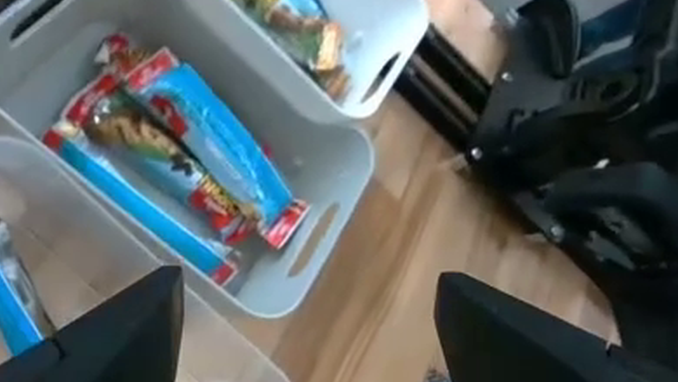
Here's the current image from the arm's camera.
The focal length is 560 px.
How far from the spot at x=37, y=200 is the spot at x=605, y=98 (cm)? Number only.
39.6

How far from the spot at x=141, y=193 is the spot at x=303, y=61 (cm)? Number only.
14.6

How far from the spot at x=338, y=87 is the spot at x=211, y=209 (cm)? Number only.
13.7

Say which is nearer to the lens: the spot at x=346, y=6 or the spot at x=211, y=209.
spot at x=211, y=209

